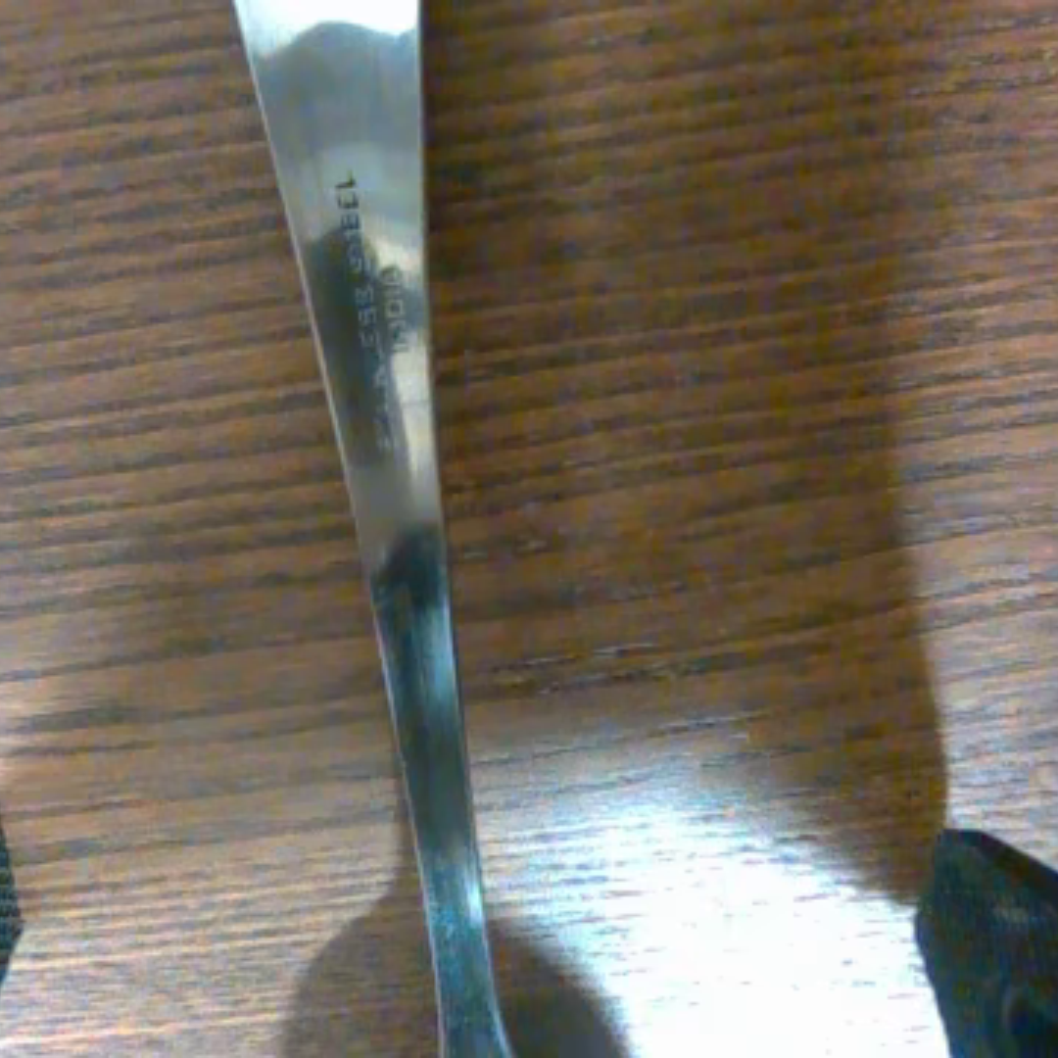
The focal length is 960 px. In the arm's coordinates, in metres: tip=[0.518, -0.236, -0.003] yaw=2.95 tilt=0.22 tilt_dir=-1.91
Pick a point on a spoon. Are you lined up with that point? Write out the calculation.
Spoon: at (330, 45)
Spot straight below the gripper: (453, 856)
Gap right in the image ~ -0.011 m
Gap up in the image ~ 0.076 m
Image right, in the arm's axes = (cos(yaw), sin(yaw)) = (cos(2.95), sin(2.95)) = (-0.982, 0.190)
Image up, in the arm's axes = (-sin(yaw), cos(yaw)) = (-0.190, -0.982)
Move = gap right * image right + gap up * image up = -0.011 * (-0.982, 0.190) + 0.076 * (-0.190, -0.982) = (-0.004, -0.077) m
Goal = tip + move = (0.518, -0.236) + (-0.004, -0.077) = (0.514, -0.313) m
Length of the move = sqrt((-0.004)**2 + (-0.077)**2) = 0.077 m
Lined up (within 0.02 m)? 0.077 >= 0.02, so no
